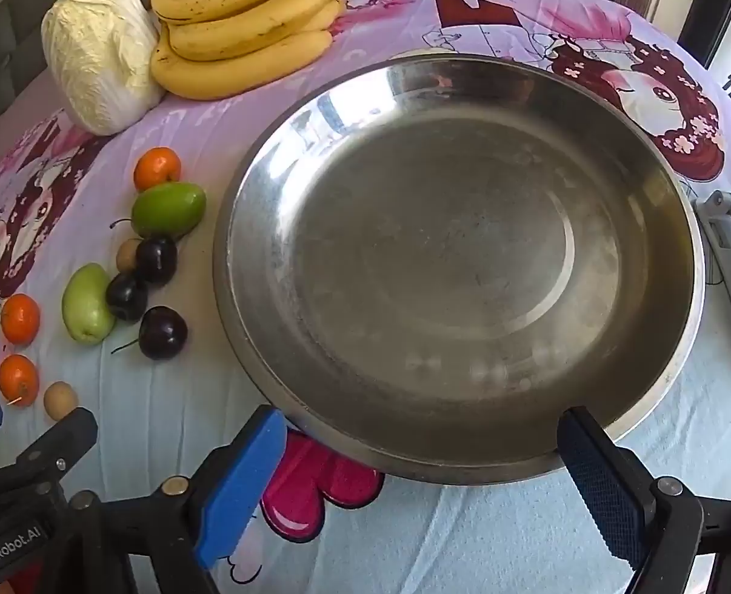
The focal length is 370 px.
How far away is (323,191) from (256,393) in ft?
0.37

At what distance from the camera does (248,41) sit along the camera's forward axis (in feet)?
0.78

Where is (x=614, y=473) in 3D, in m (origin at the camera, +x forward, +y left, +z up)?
(0.065, -0.056, -0.041)

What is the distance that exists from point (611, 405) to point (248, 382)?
0.15 meters

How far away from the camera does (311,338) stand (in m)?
0.17

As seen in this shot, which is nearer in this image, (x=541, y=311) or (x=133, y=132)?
(x=541, y=311)

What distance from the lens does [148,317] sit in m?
0.17

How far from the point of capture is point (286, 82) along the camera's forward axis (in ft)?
0.84

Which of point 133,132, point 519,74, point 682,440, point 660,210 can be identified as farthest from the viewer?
point 133,132

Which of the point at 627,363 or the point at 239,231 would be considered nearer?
the point at 627,363

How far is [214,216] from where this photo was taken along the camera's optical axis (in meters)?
0.21

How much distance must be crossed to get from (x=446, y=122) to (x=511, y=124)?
0.04 metres

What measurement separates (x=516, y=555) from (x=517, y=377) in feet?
0.25

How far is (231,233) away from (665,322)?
19.8cm

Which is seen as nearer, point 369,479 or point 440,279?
point 369,479

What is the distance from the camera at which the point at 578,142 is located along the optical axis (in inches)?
7.08

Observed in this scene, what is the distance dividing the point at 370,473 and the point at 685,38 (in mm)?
994

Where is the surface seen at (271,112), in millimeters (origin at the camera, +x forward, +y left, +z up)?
(241, 72, 133)

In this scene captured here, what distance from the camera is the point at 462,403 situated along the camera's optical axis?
0.14 m

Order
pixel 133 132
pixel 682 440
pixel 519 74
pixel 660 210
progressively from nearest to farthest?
pixel 682 440
pixel 660 210
pixel 519 74
pixel 133 132

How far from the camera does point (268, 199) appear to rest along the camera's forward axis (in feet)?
0.61

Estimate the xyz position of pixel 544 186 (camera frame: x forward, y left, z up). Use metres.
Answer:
(0.181, -0.097, 0.062)

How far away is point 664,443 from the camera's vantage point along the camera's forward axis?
112mm
